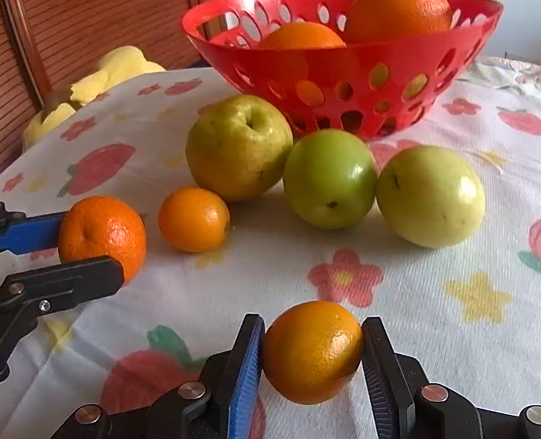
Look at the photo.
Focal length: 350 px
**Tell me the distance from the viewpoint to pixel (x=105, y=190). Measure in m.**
0.265 metres.

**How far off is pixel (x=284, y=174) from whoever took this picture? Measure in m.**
0.182 metres.

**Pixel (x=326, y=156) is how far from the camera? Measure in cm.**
16.5 centimetres.

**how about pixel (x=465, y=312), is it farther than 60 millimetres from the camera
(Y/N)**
Y.

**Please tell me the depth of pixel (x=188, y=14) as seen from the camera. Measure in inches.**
9.6 inches.

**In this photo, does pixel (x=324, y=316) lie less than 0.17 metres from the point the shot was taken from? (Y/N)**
Y.

